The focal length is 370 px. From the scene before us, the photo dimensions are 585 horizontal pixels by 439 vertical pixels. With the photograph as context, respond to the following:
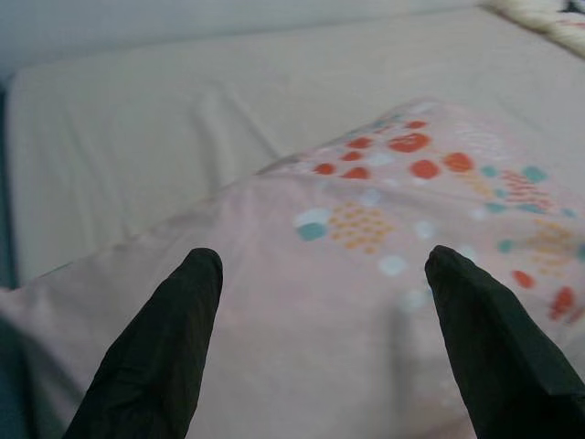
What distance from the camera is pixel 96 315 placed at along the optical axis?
30.0cm

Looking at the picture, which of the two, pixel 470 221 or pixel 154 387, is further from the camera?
pixel 470 221

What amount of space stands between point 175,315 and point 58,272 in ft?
1.07

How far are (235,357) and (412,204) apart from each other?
0.21 m

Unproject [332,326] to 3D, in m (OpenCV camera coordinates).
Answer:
(0.030, 0.082, 0.290)

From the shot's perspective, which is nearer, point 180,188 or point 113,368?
point 113,368

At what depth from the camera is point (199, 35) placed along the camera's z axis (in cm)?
83.4

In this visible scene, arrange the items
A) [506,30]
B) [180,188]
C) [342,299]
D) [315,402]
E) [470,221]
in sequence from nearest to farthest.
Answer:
1. [315,402]
2. [342,299]
3. [470,221]
4. [180,188]
5. [506,30]

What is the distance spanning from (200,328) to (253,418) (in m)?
0.18

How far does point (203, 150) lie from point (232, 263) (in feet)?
1.17

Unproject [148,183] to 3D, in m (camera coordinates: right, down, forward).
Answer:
(-0.219, -0.058, 0.565)

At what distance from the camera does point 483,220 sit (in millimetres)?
364

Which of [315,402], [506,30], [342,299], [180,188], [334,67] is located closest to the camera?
[315,402]

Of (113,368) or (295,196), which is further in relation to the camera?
(295,196)

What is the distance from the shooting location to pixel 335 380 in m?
0.27

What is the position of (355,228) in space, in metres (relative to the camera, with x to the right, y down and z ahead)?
(0.055, 0.006, 0.333)

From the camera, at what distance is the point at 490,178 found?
401 millimetres

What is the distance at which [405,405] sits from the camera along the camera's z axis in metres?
0.28

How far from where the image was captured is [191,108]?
682 millimetres

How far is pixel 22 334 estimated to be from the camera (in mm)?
306

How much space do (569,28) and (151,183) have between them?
113.8 centimetres

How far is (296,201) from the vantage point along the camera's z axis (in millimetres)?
349

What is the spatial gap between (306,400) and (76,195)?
462mm
